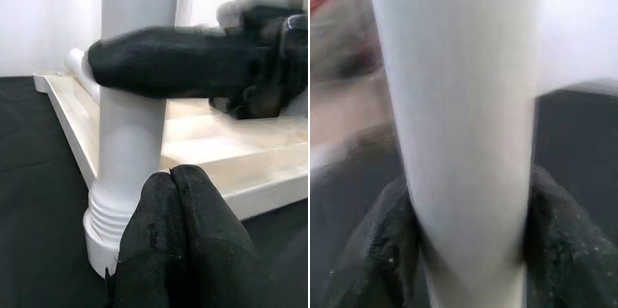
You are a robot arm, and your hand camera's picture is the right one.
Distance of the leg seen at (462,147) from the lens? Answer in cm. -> 6 cm
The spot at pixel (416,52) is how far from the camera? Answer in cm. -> 5 cm
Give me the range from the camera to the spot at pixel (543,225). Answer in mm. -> 67 mm
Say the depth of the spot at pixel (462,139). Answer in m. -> 0.06 m
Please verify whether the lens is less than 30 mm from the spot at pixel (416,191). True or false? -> false
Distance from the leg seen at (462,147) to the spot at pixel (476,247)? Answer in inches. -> 1 in
